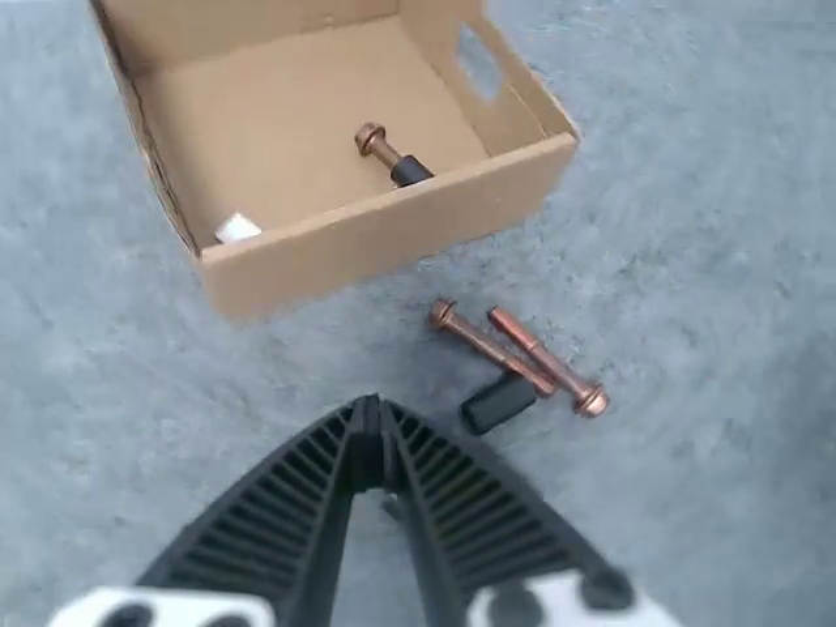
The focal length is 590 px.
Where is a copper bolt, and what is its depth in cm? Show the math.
Location: (591, 397)
Opposite edges: (489, 320), (604, 410)
Size in pixels = sqrt((604 - 489)**2 + (410 - 320)**2) = 146 px
Actual size ~ 7.3 cm
Depth = focal length * actual size / size in pixels = 590 * 7.3 / 146 = 29.5 cm
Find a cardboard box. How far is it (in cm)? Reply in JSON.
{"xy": [248, 94], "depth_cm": 35.6}
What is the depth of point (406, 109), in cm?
37.1
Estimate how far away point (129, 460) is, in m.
0.26
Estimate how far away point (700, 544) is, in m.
0.29
